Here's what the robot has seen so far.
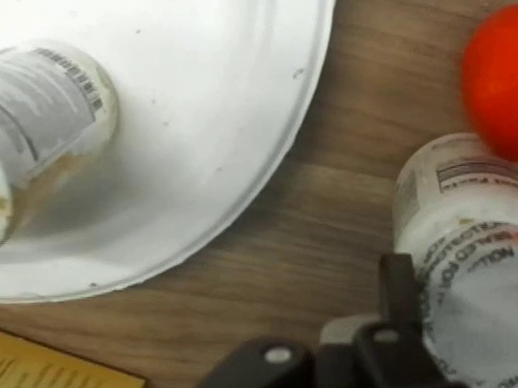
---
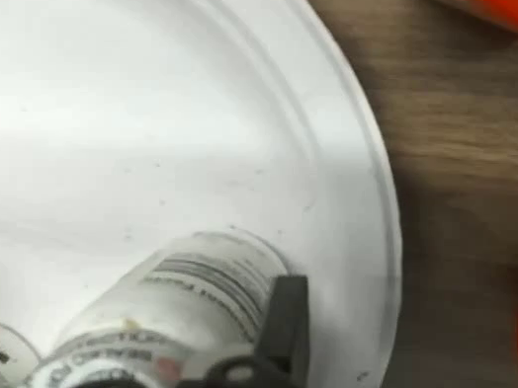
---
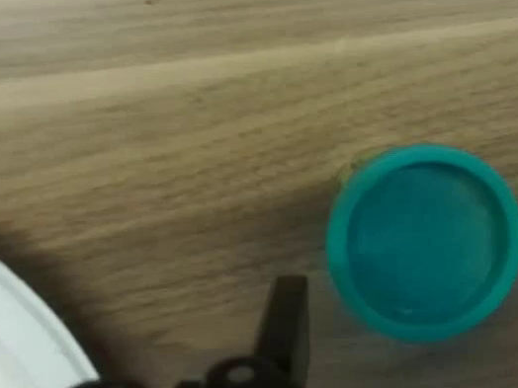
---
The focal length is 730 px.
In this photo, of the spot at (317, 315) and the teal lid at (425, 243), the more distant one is the spot at (317, 315).
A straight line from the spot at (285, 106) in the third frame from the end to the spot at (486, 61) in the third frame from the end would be 5.9 cm long.
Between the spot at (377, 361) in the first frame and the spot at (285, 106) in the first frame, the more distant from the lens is the spot at (285, 106) in the first frame.
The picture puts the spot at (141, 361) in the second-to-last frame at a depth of 14.8 cm.
